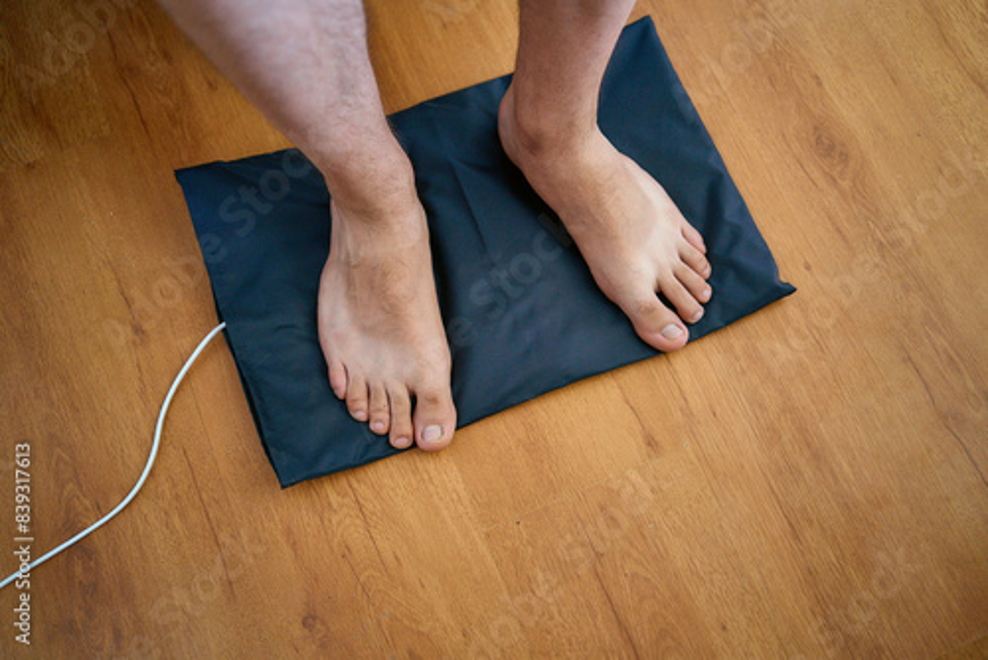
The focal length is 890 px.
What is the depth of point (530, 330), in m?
0.869
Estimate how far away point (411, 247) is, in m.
0.819
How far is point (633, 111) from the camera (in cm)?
93.7
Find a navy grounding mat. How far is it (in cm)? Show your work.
Location: (473, 255)
Edge pixels: (230, 327), (734, 184)
Apparent size = √((734 - 230)² + (327 - 184)²) = 524 px
Actual size ≈ 52.0 cm
Distance = focal length · actual size / apparent size = 890 · 52.0 / 524 = 88.3 cm
